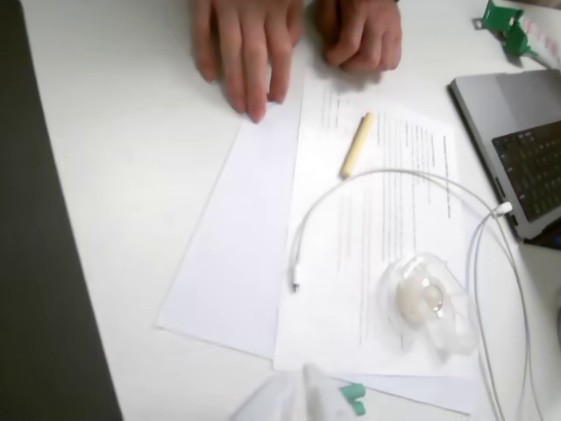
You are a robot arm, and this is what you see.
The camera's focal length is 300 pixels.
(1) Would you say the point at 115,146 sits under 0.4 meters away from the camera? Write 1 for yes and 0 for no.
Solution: 1
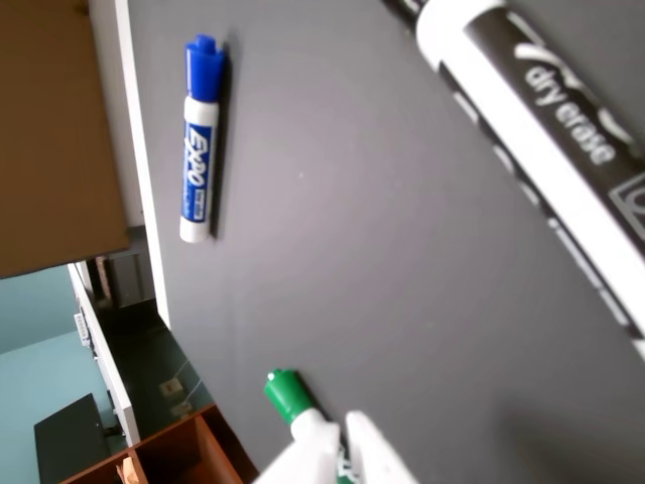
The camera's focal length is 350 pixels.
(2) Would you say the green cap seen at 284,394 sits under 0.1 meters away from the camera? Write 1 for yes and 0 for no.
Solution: 0
